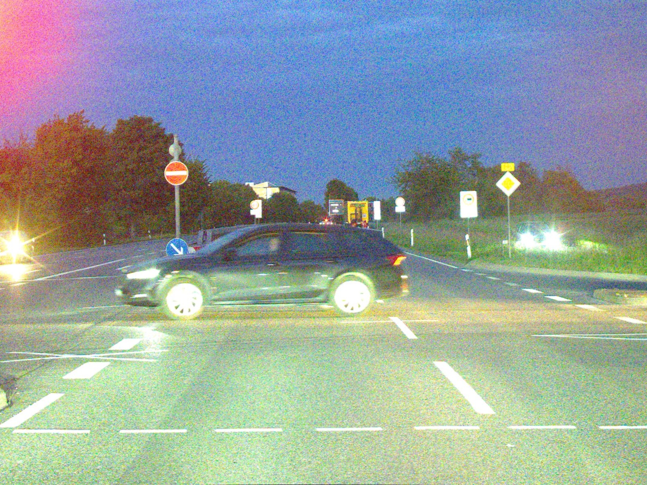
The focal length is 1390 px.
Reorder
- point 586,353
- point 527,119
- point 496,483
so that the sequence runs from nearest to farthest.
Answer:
point 496,483
point 586,353
point 527,119

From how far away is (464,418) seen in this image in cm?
1054

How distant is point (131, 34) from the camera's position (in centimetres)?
3453

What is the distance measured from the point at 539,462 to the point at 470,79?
3777 centimetres

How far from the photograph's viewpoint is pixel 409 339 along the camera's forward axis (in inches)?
703

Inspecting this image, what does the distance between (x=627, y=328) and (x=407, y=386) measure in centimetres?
792

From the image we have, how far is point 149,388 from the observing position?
500 inches

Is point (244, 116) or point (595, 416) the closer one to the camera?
point (595, 416)

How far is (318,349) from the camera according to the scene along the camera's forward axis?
53.8 feet

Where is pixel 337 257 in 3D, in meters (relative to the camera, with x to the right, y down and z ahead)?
(0.22, 0.24, 21.74)

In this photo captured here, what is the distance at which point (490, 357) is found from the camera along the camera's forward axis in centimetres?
1561

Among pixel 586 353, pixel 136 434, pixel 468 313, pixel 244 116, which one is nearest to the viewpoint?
pixel 136 434

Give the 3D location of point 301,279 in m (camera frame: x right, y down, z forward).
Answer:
(-0.34, 0.58, 21.58)

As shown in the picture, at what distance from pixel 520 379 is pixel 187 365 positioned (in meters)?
3.57

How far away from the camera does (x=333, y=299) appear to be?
21.7 metres

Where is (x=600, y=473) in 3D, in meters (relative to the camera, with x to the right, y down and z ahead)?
(1.67, 1.38, 8.37)

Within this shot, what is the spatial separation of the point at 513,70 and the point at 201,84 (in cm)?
1416

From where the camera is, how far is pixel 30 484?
798 centimetres

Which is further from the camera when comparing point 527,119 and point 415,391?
point 527,119

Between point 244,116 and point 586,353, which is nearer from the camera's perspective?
point 586,353

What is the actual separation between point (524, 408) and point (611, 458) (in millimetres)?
2255

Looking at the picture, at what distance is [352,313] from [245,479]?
1465 cm

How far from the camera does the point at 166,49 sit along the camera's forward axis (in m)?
34.9
